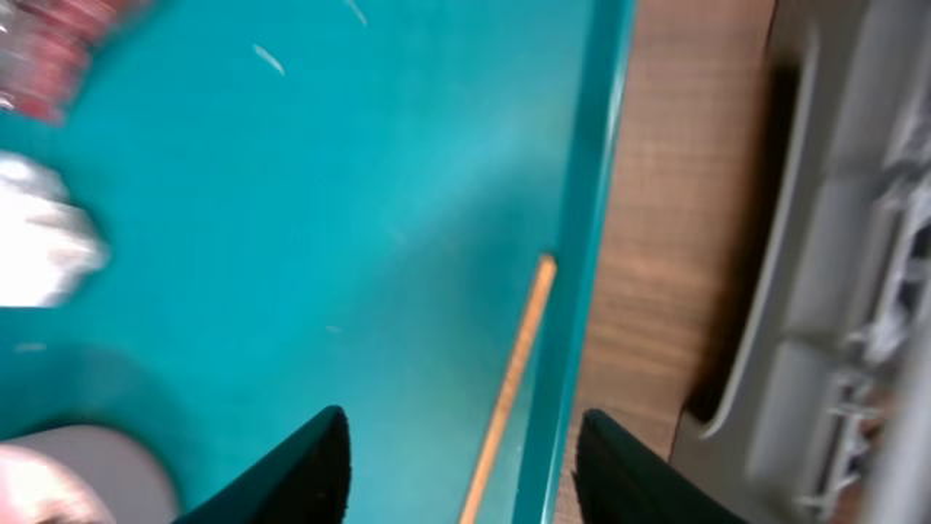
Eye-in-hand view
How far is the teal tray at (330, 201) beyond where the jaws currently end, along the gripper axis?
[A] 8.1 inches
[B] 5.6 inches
[B]
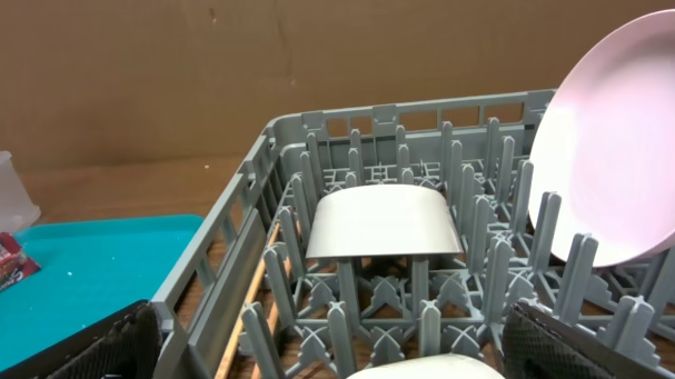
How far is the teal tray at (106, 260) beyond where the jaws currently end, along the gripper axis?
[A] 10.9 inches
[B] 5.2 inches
[A]
